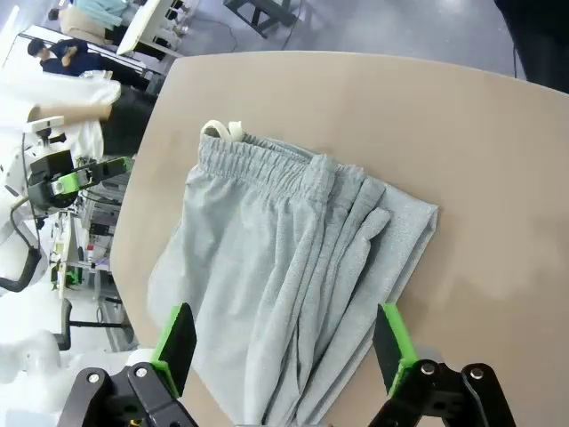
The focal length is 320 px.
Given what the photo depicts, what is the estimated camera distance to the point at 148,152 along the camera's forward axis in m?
0.714

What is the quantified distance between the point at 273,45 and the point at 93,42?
100.31 inches

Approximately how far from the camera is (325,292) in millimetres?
252

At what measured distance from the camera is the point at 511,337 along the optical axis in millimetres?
167

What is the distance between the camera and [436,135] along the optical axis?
232 millimetres

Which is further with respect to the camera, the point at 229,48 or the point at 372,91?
the point at 229,48

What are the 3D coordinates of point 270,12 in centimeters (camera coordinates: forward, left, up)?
(176.9, 9.0, 134.1)

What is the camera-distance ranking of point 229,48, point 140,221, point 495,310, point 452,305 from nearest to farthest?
point 495,310 < point 452,305 < point 140,221 < point 229,48

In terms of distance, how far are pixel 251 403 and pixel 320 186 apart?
0.196 m

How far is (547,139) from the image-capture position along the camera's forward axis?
0.166 meters

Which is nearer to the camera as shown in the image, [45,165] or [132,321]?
[45,165]

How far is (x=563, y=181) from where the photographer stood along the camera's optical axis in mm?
156

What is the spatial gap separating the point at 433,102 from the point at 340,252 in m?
0.147

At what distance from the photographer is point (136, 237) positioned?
676mm

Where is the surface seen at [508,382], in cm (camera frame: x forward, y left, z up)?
(16.0, -15.0, -10.8)

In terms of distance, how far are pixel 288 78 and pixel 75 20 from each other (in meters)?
3.894

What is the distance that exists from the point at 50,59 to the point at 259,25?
2118 millimetres

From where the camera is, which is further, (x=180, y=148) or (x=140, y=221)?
(x=140, y=221)

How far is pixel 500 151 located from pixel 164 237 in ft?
1.720

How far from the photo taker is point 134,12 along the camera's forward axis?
2785mm

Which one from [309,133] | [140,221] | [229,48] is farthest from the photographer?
[229,48]

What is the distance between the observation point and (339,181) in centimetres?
26.0

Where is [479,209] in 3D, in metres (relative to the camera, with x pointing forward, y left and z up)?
(0.200, -0.138, 0.008)
